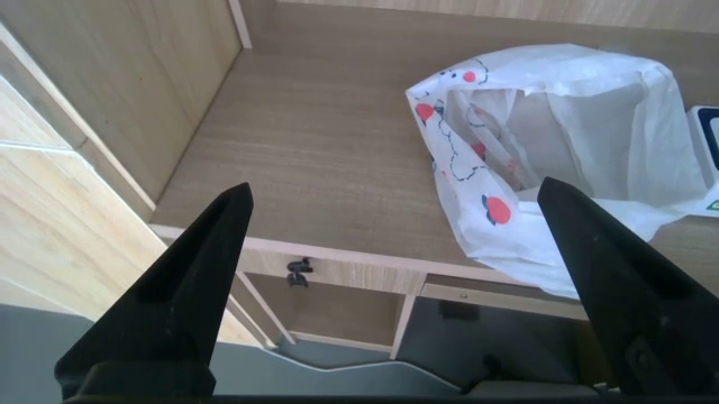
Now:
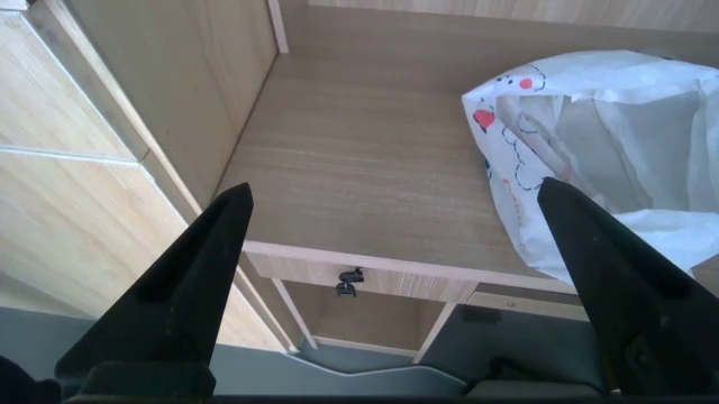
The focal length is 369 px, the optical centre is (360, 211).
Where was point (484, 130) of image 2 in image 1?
[424, 123]
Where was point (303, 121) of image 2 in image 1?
[260, 115]
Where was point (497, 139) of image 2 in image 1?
[435, 132]
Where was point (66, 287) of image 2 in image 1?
[36, 281]
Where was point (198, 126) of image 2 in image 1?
[144, 117]
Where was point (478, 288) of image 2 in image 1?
[428, 280]
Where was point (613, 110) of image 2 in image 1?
[564, 103]
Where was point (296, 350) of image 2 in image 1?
[273, 345]
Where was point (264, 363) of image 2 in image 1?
[242, 358]
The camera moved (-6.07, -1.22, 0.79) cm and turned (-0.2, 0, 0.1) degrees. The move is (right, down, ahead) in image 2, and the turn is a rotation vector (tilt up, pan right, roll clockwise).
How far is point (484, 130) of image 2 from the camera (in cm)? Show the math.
Same point in image 1: (424, 123)
Lens distortion: small
Without the rotation = (424, 123) rotated by (0.2, 0, -0.1) degrees = (424, 122)
Parallax in x = 424 - 484 = -60 px
Pixels from centre = 424 - 360 = 64 px
Depth = (focal length * move right - pixels from centre * move ahead) / parallax = (369 * (-6.07) - 64 * 0.79) / (-60) = (-2239.83 - 50.56) / (-60) = -2290.39 / (-60) = 38.2 cm
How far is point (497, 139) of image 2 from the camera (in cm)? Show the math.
Same point in image 1: (435, 132)
Lens distortion: small
Without the rotation = (435, 132) rotated by (0.2, 0, -0.1) degrees = (435, 131)
Parallax in x = 435 - 497 = -62 px
Pixels from centre = 435 - 360 = 75 px
Depth = (focal length * move right - pixels from centre * move ahead) / parallax = (369 * (-6.07) - 75 * 0.79) / (-62) = (-2239.83 - 59.25) / (-62) = -2299.08 / (-62) = 37.1 cm
